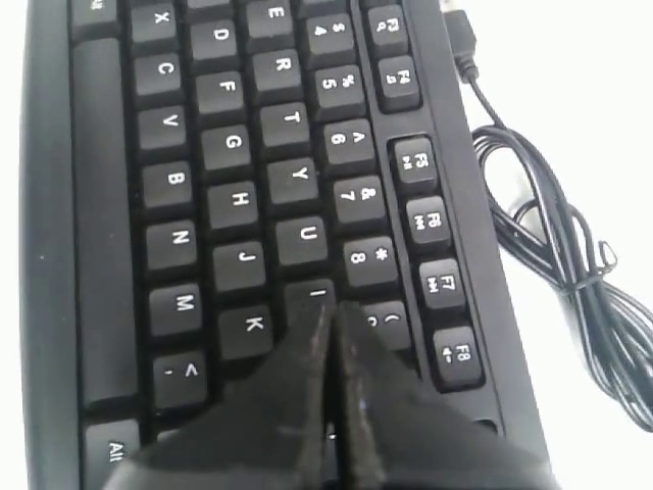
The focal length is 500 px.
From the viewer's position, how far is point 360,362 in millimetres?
85

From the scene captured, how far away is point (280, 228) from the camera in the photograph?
14.7 cm

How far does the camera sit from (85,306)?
14.5 centimetres

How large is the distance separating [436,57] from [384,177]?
0.04 m

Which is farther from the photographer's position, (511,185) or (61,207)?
(511,185)

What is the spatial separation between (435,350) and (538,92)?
0.350 feet

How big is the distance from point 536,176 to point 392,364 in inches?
3.90

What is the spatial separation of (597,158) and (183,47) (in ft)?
0.48

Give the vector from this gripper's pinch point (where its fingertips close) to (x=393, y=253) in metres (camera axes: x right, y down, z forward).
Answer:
(0.018, -0.025, 0.025)

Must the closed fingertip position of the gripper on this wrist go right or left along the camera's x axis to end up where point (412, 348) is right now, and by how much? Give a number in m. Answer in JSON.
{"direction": "right", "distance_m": 0.022}

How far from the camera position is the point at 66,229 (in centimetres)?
15.3

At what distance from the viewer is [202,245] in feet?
0.49

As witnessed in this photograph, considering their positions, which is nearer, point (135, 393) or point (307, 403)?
point (307, 403)

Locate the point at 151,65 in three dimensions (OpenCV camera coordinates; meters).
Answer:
(-0.056, -0.051, 0.162)

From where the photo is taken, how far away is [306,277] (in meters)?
0.14

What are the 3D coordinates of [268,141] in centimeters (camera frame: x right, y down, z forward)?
(-1.8, -2.6, 15.4)

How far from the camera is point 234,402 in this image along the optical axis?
0.236ft

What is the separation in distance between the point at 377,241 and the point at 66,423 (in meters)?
0.10

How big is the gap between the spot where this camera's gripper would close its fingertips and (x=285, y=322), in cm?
2.6

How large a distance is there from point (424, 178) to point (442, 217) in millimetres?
13

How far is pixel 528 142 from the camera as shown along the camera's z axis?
0.17m

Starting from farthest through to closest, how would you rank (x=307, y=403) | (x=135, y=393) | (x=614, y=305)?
(x=614, y=305), (x=135, y=393), (x=307, y=403)

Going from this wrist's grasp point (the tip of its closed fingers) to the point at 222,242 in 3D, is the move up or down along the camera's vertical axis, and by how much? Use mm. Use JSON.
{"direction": "up", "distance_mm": 28}

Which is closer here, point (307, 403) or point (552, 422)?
point (307, 403)

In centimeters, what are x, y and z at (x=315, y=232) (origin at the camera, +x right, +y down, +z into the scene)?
(-0.3, 0.2, 14.7)

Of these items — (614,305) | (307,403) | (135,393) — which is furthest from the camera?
(614,305)

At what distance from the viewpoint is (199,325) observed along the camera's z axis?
0.14 metres
